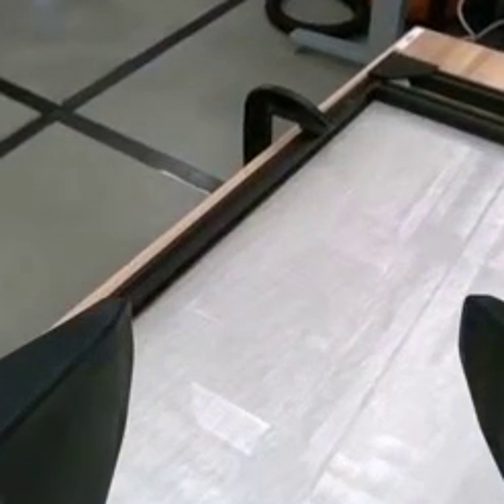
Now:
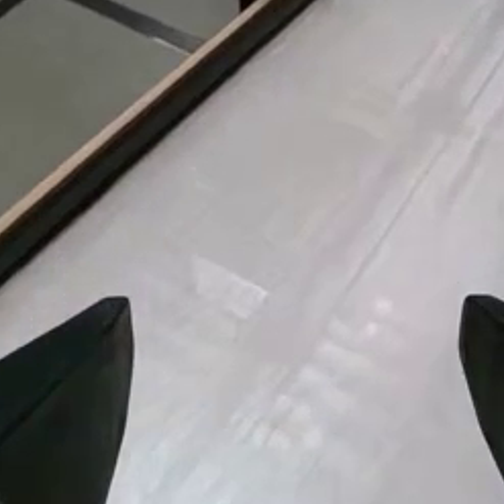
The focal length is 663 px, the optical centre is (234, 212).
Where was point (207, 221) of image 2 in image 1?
[207, 372]
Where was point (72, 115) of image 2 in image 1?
[78, 244]
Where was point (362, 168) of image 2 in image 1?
[359, 320]
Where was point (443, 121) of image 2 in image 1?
[437, 274]
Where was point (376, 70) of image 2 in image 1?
[371, 223]
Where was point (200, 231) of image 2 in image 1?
[201, 383]
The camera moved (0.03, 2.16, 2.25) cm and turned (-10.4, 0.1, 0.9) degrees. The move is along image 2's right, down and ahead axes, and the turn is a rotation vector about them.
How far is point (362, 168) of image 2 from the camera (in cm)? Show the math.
In image 1: (359, 320)
Lens distortion: small
Without the rotation = (359, 320) rotated by (10.4, -0.1, -0.9) degrees = (357, 197)
Parallax in y = 197 − 168 = 29 px
Pixels from centre = 197 − 212 = -15 px
Depth = (focal length × move down − pixels from centre × move ahead) ÷ parallax = (663 × 2.16 − (-15) × 2.25) ÷ 29 = (1432.08 − (-33.75)) ÷ 29 = 1465.83 ÷ 29 = 50.5 cm
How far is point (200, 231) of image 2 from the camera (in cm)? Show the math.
In image 1: (201, 383)
Lens distortion: small
Without the rotation = (201, 383) rotated by (10.4, -0.1, -0.9) degrees = (203, 260)
Parallax in y = 260 − 231 = 29 px
Pixels from centre = 260 − 212 = 48 px
Depth = (focal length × move down − pixels from centre × move ahead) ÷ parallax = (663 × 2.16 − 48 × 2.25) ÷ 29 = (1432.08 − 108) ÷ 29 = 1324.08 ÷ 29 = 45.7 cm
